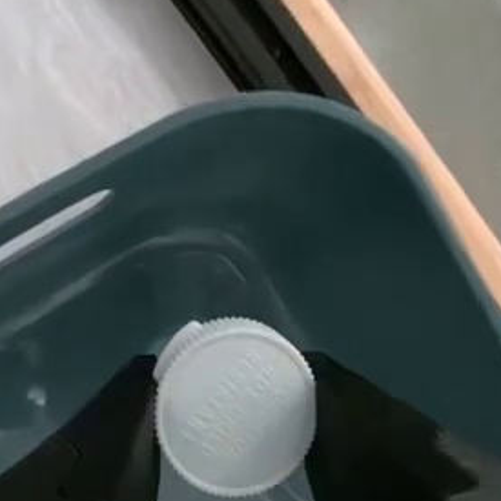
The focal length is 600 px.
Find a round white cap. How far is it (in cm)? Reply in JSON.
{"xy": [232, 407], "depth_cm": 9.1}
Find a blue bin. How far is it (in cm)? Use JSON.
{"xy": [150, 234], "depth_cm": 17.4}
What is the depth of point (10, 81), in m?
0.178
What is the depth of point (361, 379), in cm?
9.5
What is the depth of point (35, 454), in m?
0.070
